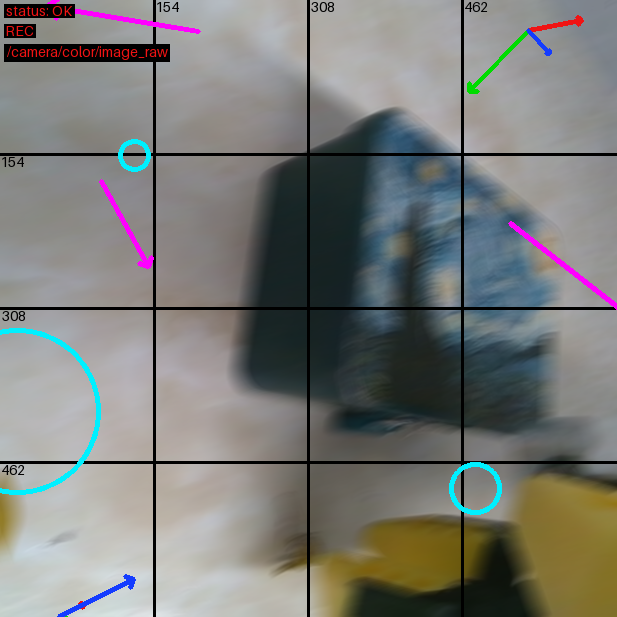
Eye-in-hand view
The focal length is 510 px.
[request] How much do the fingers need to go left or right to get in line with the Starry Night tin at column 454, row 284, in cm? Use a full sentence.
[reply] To be in line with the Starry Night tin at column 454, row 284, the fingertips should slide 9.0 cm to the right.
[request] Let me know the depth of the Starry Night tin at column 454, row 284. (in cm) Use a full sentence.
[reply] The picture puts the Starry Night tin at column 454, row 284 at a depth of 23.8 cm.
